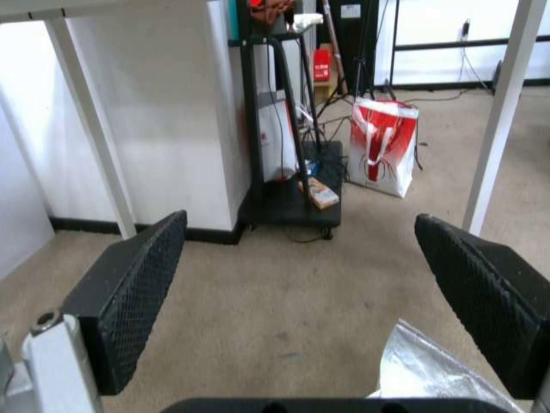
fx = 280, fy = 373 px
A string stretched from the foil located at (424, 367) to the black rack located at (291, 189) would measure 86.8 centimetres.
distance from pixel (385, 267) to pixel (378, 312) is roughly 17.7 centimetres
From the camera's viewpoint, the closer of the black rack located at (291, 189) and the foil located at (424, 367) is the foil.
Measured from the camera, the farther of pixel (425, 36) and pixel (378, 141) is pixel (425, 36).
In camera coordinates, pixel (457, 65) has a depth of 248.0 centimetres.
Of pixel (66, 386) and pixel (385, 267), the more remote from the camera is pixel (385, 267).
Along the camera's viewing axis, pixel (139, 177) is 107.6 centimetres out.
